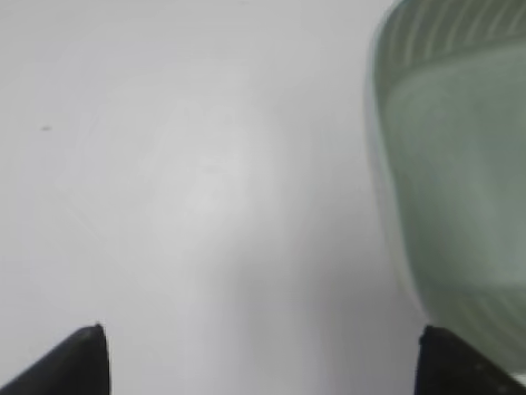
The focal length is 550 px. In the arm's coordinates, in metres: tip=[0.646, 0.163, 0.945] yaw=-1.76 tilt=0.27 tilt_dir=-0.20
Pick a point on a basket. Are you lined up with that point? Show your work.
Basket: pixel (416, 227)
Spot straight below the gripper: (253, 246)
Error right in the image ≈ 0.083 m
Error up in the image ≈ 0.012 m
Image right, in the arm's axes = (cos(yaw), sin(yaw)) = (cos(-1.76), sin(-1.76)) = (-0.188, -0.982)
Image up, in the arm's axes = (-sin(yaw), cos(yaw)) = (0.982, -0.188)
Move = error right × image right + error up × image up = 0.083 × (-0.188, -0.982) + 0.012 × (0.982, -0.188) = (-0.004, -0.084) m
Target = tip + move = (0.646, 0.163) + (-0.004, -0.084) = (0.642, 0.079) m
Length of the move = √((-0.004)² + (-0.084)²) = 0.084 m
Lined up (within 0.02 m)? 0.084 ≥ 0.02, so no
